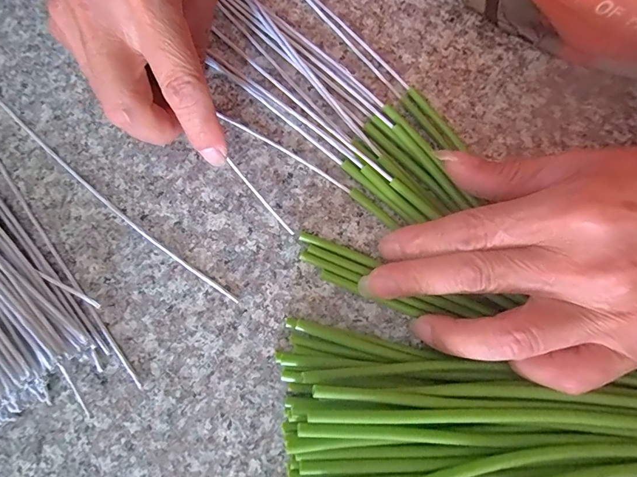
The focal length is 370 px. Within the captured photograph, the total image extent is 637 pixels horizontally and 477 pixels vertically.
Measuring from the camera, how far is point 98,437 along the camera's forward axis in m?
0.18

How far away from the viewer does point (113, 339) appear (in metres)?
0.19

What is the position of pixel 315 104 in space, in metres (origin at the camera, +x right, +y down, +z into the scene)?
(-0.003, -0.084, 0.237)

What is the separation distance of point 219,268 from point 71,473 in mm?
127

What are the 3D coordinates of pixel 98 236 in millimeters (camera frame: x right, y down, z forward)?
(-127, -1, 204)

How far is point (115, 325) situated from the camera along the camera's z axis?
7.67 inches

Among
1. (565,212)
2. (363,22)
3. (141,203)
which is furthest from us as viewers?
(363,22)

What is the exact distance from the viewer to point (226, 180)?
0.22 meters

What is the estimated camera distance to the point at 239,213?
0.22 meters

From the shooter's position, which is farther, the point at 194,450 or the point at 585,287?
the point at 194,450

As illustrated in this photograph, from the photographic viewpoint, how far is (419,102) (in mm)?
245

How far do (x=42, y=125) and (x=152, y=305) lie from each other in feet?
0.43

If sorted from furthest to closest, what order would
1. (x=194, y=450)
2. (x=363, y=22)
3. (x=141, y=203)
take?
(x=363, y=22) > (x=141, y=203) > (x=194, y=450)

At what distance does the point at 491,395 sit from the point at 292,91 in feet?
0.65

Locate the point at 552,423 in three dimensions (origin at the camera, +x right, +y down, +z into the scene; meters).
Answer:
(0.102, 0.082, 0.178)

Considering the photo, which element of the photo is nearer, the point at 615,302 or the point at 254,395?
the point at 615,302

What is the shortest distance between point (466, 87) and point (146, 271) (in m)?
0.23

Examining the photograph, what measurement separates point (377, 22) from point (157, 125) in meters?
0.17

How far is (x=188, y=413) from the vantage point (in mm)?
190

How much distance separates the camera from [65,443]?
0.590 ft

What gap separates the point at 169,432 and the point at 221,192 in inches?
5.24

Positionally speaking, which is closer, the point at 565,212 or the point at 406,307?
the point at 565,212

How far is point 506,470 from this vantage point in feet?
0.55
